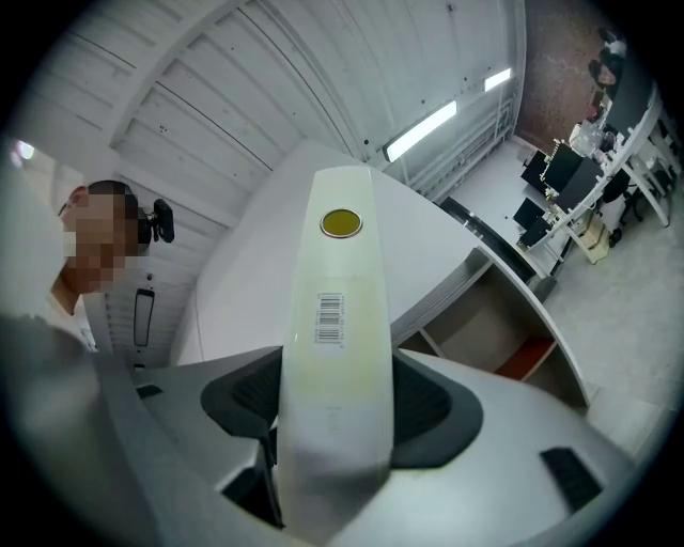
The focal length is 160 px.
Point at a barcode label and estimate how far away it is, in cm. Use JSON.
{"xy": [330, 317], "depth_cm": 8.9}
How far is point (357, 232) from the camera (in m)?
0.106
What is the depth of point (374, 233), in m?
0.105
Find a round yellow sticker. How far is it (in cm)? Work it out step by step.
Location: (342, 222)
Opposite edges: (321, 223), (361, 223)
Span in the image = 361 - 321 = 40 px
Physical span ~ 2.9 cm
Distance from the camera = focal length * physical span / span in the image = 160 * 2.9 / 40 = 11.6 cm
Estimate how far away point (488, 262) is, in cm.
32.6
